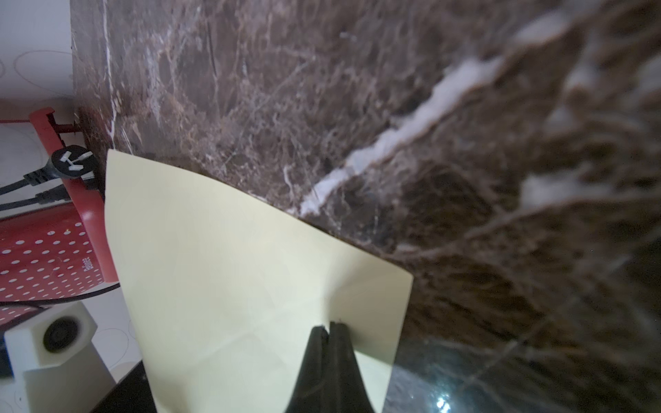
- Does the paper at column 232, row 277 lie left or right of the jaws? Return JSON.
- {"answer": "left"}
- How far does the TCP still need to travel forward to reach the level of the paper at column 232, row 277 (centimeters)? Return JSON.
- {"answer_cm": 3.6}
